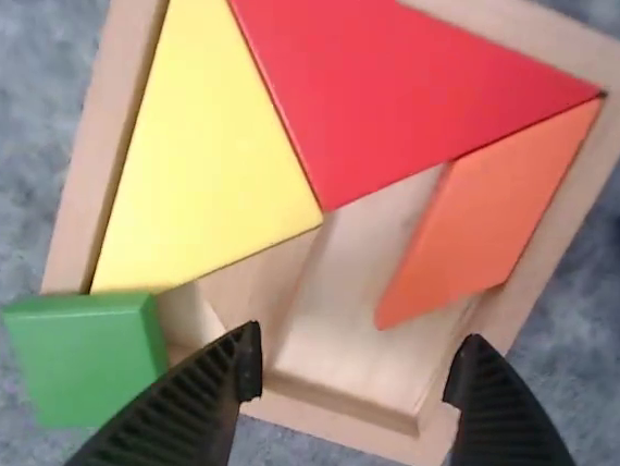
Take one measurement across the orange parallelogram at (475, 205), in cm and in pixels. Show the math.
Actual size ≈ 2.7 cm
Edges: (437, 184), (531, 236)
Size in the image = √((531 − 437)² + (236 − 184)²) = 107 px
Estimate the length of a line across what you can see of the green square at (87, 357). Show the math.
Actual size ≈ 3.5 cm
Edges: (22, 372), (164, 340)
Size in the image = √((164 − 22)² + (372 − 340)²) = 146 px
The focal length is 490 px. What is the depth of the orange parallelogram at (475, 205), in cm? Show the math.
Distance from the camera = focal length × actual size / size in the image = 490 × 2.7 / 107 = 12.4 cm
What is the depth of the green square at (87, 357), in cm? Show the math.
Distance from the camera = focal length × actual size / size in the image = 490 × 3.5 / 146 = 11.7 cm
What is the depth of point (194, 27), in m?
0.108
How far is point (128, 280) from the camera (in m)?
0.128
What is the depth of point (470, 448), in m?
0.086
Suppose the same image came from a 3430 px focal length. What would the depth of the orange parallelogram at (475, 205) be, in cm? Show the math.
Distance from the camera = focal length × actual size / size in the image = 3430 × 2.7 / 107 = 86.6 cm
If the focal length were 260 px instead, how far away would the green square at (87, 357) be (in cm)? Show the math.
Distance from the camera = focal length × actual size / size in the image = 260 × 3.5 / 146 = 6.2 cm
